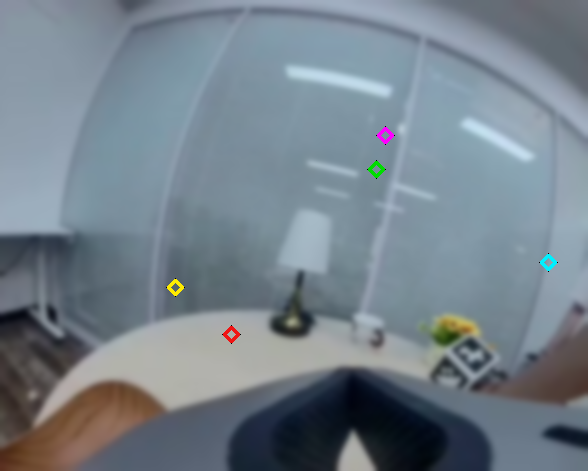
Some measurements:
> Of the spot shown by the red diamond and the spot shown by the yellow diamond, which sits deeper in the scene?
the spot shown by the yellow diamond
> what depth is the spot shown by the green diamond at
37.4 inches
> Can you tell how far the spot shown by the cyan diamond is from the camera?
29.2 inches
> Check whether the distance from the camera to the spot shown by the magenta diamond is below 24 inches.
no
